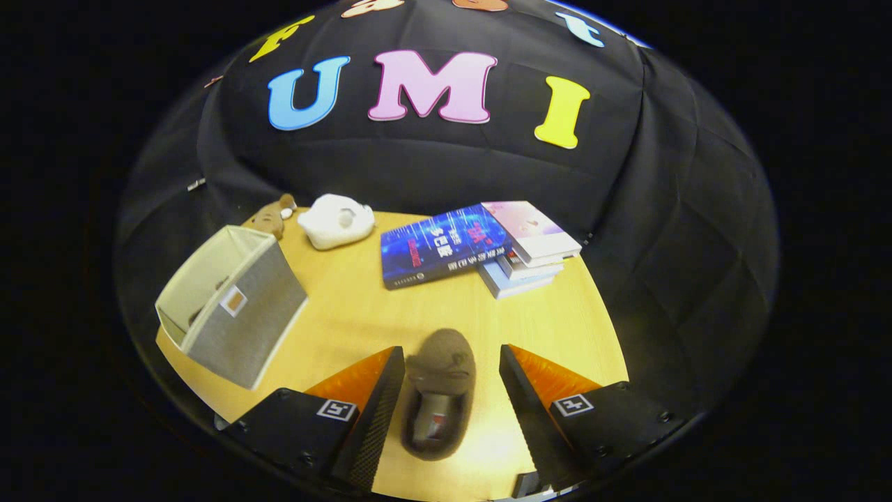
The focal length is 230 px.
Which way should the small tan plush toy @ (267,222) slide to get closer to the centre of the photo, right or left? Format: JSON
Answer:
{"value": "right"}
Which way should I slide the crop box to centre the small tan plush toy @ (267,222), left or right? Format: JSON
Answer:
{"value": "left"}
